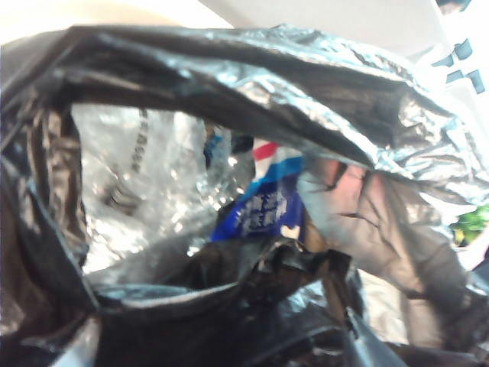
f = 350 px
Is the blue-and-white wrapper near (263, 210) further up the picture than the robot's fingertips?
Yes.

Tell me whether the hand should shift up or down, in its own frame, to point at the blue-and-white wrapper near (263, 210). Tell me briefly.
You'd move down.

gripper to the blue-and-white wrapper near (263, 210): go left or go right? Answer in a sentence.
To reach the blue-and-white wrapper near (263, 210), the hand has to go right.

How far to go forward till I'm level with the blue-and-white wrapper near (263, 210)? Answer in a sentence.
Depth-wise, along the approach, the blue-and-white wrapper near (263, 210) lies in front of the fingers by 4.3 in.

